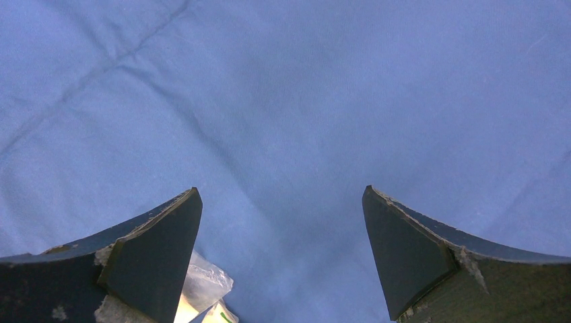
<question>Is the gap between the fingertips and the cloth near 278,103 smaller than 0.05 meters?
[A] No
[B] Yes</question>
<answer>A</answer>
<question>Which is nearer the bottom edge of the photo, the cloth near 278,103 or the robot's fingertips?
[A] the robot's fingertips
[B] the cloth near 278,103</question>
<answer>A</answer>
